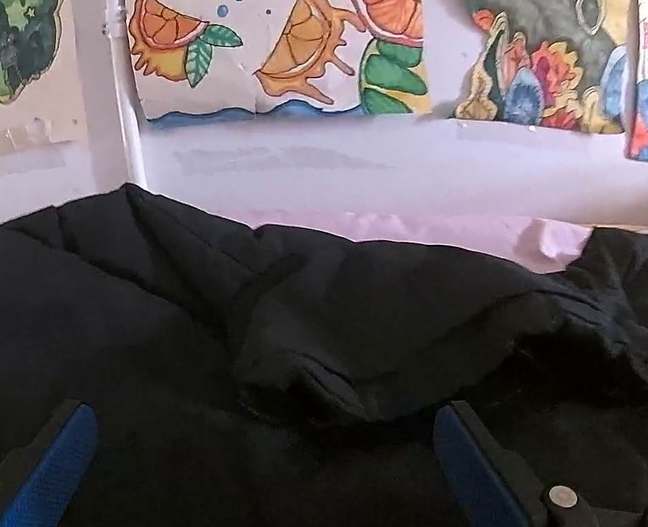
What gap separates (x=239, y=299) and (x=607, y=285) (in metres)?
0.232

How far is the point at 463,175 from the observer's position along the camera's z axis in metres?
0.394

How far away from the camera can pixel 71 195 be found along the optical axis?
0.355m

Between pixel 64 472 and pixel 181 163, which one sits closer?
pixel 64 472

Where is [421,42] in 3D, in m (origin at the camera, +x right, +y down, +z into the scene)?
(0.091, -0.192, 0.330)

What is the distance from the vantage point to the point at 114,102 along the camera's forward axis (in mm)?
318

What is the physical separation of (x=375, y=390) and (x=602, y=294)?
181 millimetres

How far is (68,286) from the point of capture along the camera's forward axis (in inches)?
6.65

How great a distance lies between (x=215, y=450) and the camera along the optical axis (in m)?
0.123

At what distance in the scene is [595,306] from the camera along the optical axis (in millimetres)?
146

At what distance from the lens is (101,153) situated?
0.340 meters

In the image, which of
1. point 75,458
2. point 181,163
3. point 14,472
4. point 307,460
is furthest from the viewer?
point 181,163

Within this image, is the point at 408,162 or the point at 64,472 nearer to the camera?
the point at 64,472

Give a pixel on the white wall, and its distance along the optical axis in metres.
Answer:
(272,162), 0.368 metres

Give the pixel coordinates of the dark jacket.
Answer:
(231, 342)

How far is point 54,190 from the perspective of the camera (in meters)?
0.349

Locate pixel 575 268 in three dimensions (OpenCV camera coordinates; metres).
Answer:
(0.181, 0.002, 0.265)

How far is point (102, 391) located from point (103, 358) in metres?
0.016

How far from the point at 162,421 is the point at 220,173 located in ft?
0.907
